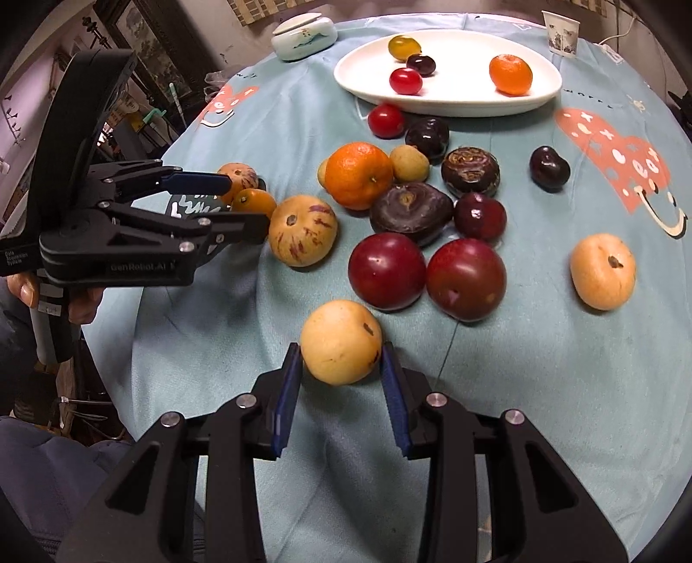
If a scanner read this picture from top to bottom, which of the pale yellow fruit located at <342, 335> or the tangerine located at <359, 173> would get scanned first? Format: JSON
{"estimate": "the tangerine"}

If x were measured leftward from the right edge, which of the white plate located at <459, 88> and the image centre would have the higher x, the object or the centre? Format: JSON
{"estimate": "the centre"}

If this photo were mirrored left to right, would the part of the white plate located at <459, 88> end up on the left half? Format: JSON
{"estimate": "yes"}

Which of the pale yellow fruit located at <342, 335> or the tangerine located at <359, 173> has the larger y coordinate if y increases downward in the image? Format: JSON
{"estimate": "the pale yellow fruit"}

